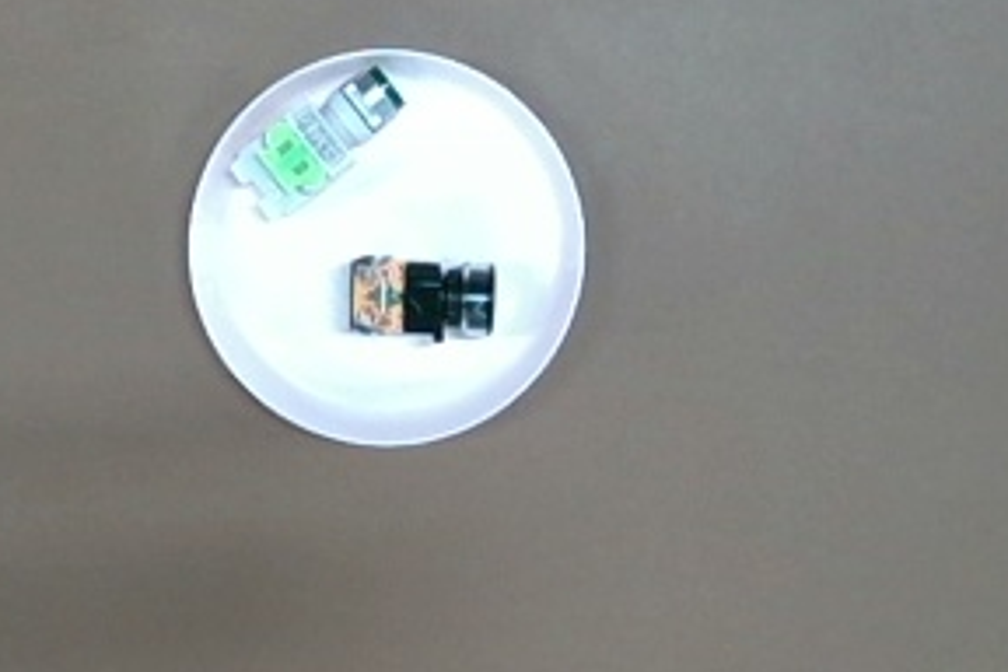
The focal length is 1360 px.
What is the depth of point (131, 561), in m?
0.666
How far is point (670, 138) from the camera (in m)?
0.639
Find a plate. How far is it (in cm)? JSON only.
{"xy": [467, 183], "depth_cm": 64.4}
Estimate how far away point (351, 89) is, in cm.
61.8
